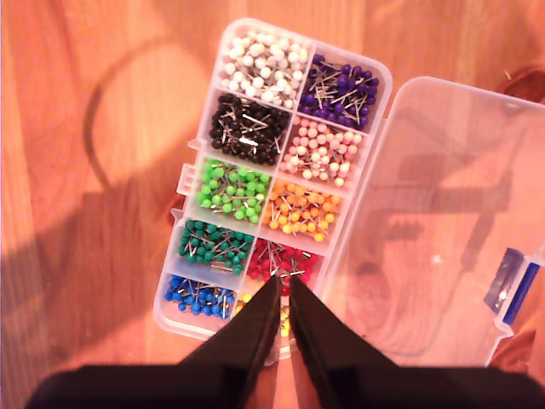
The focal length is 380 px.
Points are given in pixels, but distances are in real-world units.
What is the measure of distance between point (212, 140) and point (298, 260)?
0.210 ft

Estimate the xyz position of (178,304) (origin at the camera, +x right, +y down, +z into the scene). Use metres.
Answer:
(-0.045, 0.044, 0.172)

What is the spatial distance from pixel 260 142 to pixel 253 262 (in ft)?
0.171

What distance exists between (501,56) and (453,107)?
2.7cm

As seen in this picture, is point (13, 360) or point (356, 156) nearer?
point (356, 156)

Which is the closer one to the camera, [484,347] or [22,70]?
[22,70]

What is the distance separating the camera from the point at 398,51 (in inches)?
6.16

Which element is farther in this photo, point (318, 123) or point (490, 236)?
point (490, 236)

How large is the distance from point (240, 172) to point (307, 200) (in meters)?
0.031

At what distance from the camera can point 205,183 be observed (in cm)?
15.8

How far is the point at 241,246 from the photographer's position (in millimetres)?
166

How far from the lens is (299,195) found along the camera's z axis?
159mm

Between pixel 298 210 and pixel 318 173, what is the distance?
18 millimetres

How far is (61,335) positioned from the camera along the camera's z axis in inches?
7.22

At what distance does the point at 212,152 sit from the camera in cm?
15.3

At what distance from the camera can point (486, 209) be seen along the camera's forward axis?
17.2cm

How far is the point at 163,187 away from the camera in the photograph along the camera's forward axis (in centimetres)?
16.8

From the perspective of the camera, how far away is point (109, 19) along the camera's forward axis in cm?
15.2

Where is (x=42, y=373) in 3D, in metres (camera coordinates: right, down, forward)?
(-0.115, 0.081, 0.188)

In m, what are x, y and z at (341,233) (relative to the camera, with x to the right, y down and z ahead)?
(0.027, 0.011, 0.161)
